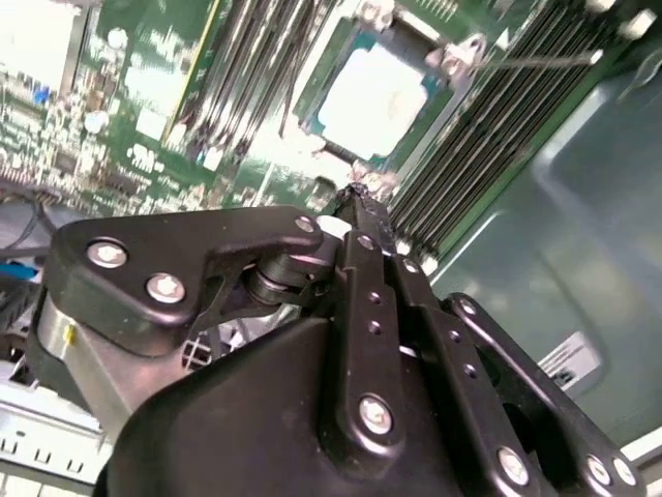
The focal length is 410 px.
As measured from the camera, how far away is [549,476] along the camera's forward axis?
0.083m

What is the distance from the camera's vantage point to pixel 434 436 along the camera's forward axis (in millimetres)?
74

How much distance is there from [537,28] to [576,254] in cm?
10.6

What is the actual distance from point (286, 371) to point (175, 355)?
0.020 m

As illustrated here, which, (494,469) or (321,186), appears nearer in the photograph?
(494,469)

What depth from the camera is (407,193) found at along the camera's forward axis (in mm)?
234

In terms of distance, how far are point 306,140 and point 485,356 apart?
0.146 m

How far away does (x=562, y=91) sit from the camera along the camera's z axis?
0.203 metres

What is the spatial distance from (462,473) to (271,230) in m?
0.067

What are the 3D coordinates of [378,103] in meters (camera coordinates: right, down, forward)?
(0.024, -0.070, 0.201)

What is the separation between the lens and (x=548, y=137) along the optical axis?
217 millimetres

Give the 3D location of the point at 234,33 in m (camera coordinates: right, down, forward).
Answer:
(-0.045, -0.099, 0.190)

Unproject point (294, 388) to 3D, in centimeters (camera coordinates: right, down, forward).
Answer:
(-0.6, 2.4, 7.0)

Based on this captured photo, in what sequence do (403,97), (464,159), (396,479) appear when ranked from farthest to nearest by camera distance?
(464,159) > (403,97) > (396,479)

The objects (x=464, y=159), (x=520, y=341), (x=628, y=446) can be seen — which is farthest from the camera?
(x=464, y=159)

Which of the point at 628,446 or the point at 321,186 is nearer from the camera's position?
the point at 628,446

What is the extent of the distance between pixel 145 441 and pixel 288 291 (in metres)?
0.062

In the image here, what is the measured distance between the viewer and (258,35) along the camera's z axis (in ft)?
0.627

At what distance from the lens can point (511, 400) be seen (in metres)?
0.102

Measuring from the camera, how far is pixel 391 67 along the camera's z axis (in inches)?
7.61

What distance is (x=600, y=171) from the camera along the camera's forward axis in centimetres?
18.0

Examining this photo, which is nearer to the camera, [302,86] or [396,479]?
[396,479]

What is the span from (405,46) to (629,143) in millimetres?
107
